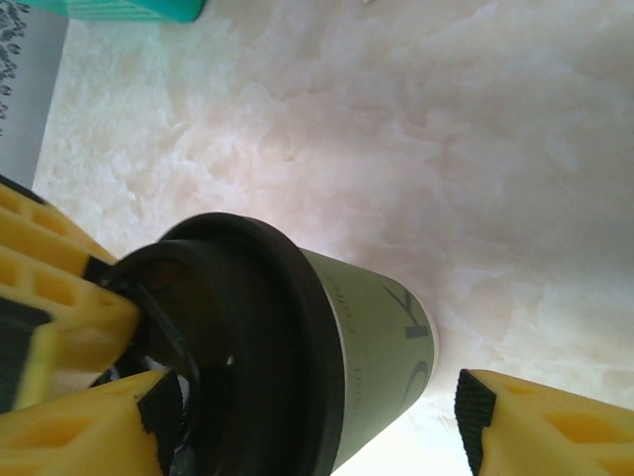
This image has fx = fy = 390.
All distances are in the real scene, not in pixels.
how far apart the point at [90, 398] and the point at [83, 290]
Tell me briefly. ~3.1 cm
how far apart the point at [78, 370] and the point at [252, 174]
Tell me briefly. ~19.4 cm
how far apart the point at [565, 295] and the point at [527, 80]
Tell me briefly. ~9.2 cm
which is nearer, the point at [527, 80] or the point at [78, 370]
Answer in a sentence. I'd say the point at [78, 370].
